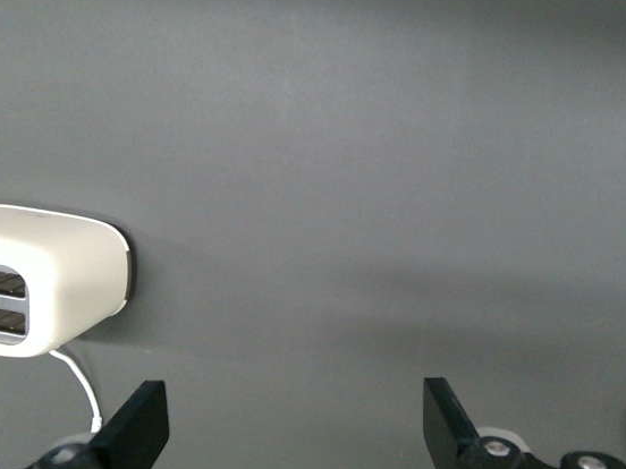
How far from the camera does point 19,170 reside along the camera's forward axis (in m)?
0.60

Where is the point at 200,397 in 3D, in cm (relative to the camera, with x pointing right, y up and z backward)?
(-16.3, -23.5, -63.4)

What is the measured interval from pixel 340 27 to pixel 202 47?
171mm

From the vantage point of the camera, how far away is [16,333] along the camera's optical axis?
0.47m

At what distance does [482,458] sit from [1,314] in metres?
0.56

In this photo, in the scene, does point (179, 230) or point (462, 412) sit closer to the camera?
point (462, 412)

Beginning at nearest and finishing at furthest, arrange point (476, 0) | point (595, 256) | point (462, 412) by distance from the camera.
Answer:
point (462, 412)
point (476, 0)
point (595, 256)

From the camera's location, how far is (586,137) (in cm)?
51.2

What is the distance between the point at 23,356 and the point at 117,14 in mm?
415

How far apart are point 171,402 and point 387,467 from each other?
32.6cm

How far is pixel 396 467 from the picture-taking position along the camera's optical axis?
2.027ft

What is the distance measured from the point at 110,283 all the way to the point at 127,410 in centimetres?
46.6

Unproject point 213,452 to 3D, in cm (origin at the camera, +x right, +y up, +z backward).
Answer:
(-14.7, -32.5, -64.8)

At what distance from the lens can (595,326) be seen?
0.55 meters

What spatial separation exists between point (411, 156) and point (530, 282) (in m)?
0.22

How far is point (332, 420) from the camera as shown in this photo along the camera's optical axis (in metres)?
0.62

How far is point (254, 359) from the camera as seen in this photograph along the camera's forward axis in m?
0.61

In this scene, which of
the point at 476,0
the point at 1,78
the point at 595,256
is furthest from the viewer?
the point at 1,78

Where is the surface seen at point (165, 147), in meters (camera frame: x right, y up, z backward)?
(-0.191, 0.112, -0.573)

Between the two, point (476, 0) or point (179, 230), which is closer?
point (476, 0)

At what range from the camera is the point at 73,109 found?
578 mm

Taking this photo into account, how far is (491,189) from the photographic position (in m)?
0.54

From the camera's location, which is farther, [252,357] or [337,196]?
[252,357]
